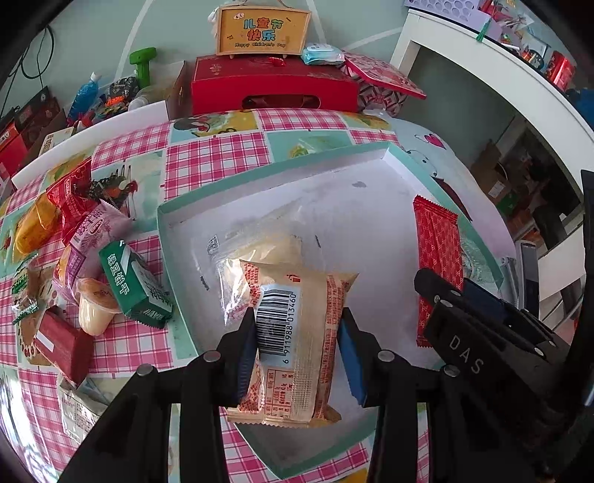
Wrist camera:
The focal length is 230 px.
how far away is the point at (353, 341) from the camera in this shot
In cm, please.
8.9
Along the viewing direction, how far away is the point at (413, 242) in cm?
22.3
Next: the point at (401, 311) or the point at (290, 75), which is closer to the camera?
point at (401, 311)
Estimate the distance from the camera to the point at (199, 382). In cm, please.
6.2
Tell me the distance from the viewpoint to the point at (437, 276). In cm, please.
13.4
